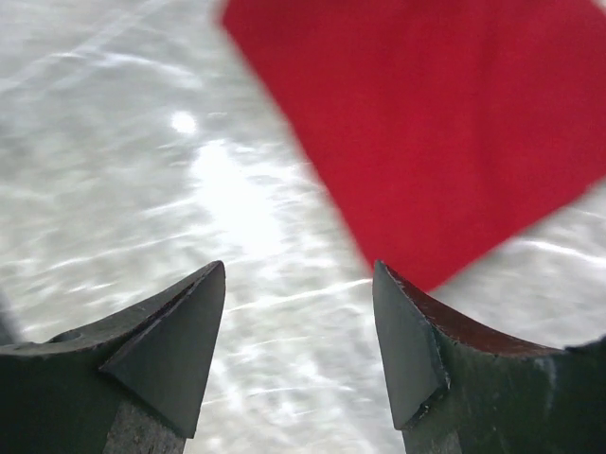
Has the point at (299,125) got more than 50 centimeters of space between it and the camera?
No
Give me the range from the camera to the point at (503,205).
Approx. 26.6 centimeters
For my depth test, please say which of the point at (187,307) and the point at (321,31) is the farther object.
The point at (321,31)
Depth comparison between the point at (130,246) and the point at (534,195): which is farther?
The point at (130,246)
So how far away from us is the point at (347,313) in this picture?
Approx. 29.9 centimeters
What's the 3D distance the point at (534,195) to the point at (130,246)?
Approx. 34.2 centimeters
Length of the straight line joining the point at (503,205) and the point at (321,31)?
Approx. 19.3 centimeters
